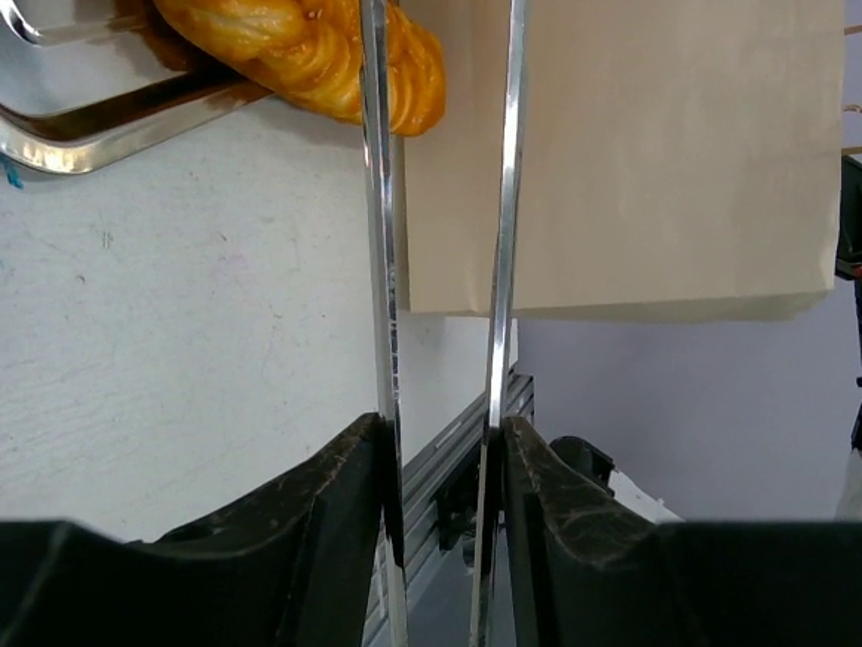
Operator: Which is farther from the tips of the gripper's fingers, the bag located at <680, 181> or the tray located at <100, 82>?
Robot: the bag
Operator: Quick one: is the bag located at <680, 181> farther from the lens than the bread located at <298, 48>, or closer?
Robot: farther
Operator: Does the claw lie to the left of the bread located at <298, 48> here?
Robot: no
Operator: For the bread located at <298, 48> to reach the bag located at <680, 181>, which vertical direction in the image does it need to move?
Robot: down
